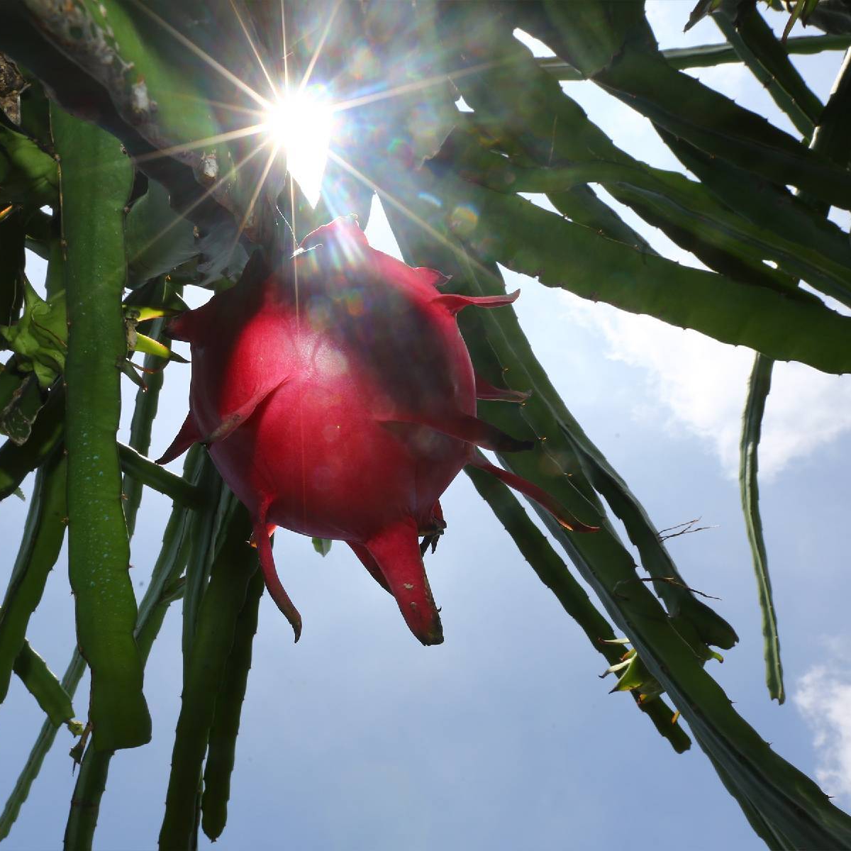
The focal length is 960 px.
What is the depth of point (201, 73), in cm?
33.2
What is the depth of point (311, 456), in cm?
32.0
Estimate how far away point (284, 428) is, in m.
0.324
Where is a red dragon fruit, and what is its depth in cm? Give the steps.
Location: (343, 406)
Edge pixels: (278, 272), (439, 640)
Size in the image = sqrt((439 - 278)**2 + (640 - 272)**2) = 402 px
Actual size ~ 14.0 cm
Distance from the camera = focal length * actual size / size in the image = 960 * 14.0 / 402 = 33.4 cm
